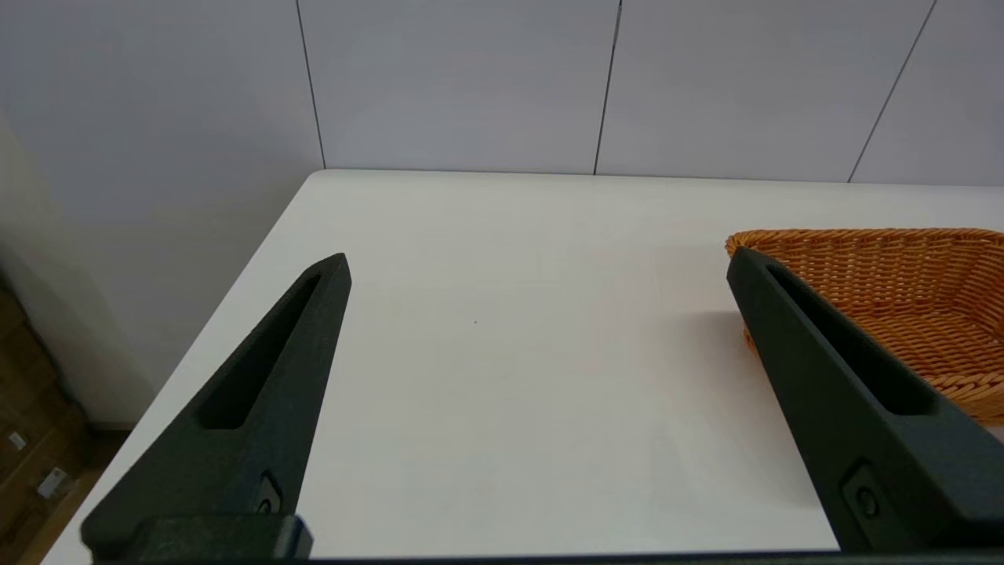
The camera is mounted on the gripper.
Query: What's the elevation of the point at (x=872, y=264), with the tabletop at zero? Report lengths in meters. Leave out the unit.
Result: 0.057
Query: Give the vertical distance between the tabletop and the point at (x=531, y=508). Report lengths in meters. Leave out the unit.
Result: 0.000
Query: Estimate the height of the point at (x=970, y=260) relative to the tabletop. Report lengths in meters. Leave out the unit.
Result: 0.066
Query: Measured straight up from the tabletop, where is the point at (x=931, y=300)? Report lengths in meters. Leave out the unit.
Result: 0.023
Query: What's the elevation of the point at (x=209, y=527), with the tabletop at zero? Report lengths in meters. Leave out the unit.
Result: 0.242
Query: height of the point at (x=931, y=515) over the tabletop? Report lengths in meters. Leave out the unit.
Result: 0.242
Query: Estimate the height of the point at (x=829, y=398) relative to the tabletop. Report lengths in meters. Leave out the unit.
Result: 0.238
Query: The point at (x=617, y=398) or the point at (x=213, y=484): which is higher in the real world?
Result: point at (x=213, y=484)
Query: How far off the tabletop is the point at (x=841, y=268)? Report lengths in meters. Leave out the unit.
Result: 0.052
